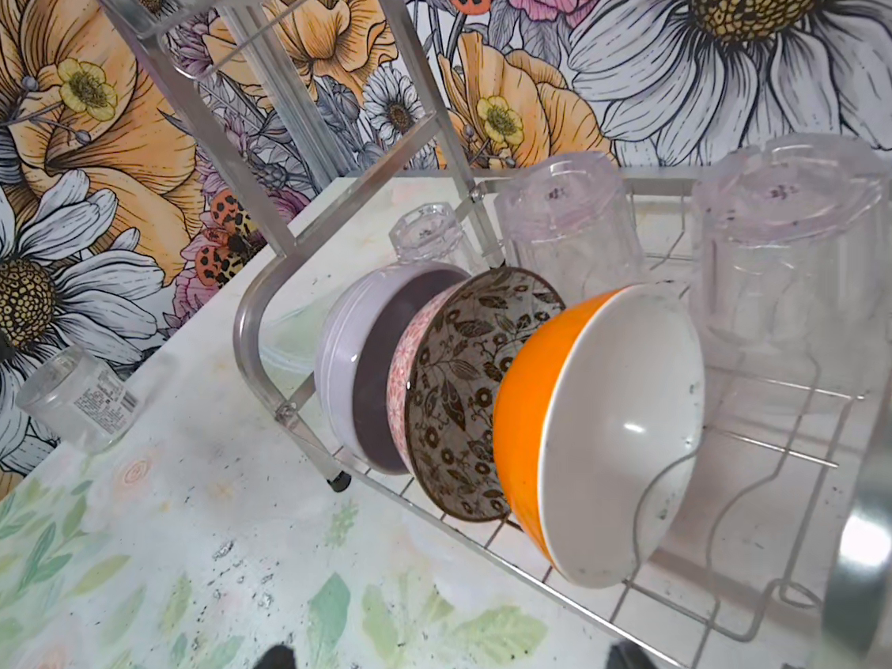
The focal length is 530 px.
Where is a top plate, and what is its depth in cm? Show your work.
Location: (478, 332)
Edges: (441, 507), (508, 267)
Apparent span = √((508 - 441)² + (507 - 267)²) = 249 px
True span ≈ 10.9 cm
Depth = focal length × true span / apparent span = 530 × 10.9 / 249 = 23.2 cm
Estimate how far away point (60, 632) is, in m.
0.429
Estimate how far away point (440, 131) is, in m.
0.402
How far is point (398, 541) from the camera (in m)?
0.353
